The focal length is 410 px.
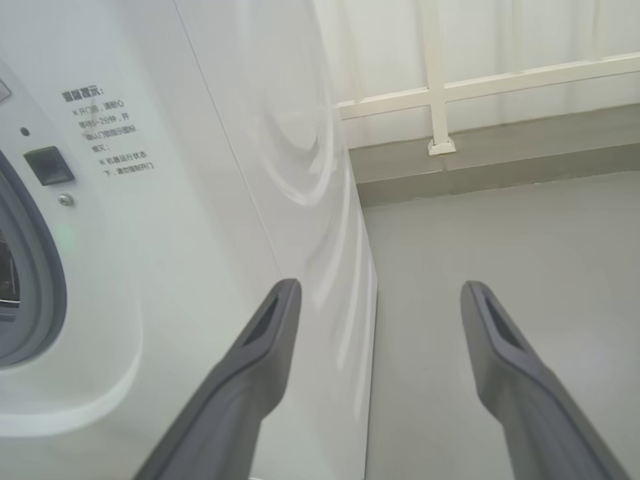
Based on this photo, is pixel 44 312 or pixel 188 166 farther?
pixel 44 312

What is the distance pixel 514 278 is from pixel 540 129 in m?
0.506

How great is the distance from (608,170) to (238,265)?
37.42 inches

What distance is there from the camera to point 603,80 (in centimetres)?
92.0

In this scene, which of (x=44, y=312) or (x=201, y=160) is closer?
(x=201, y=160)

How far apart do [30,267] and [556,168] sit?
0.966m

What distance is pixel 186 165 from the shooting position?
0.720ft

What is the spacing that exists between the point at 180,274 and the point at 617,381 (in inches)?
21.68

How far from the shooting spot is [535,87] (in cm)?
95.7

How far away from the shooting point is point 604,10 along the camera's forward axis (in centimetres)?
79.6

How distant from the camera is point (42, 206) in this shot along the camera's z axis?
0.273 meters

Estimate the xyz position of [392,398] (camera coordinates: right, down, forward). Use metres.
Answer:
(0.104, 0.228, 0.575)

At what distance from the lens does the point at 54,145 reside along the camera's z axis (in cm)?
24.3

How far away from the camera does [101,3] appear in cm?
17.8

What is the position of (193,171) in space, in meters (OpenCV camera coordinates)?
(-0.067, -0.037, 0.223)

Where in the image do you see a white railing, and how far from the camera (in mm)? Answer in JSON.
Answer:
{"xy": [584, 66], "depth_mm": 825}

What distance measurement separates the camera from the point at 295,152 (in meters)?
0.379

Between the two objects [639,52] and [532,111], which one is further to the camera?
[532,111]
